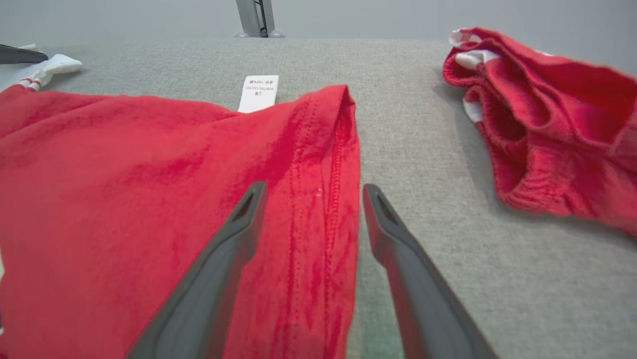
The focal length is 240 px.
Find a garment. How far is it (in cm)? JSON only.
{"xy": [551, 103], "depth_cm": 10.0}
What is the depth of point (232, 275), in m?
0.070
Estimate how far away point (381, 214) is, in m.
0.088
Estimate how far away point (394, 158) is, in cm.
14.8
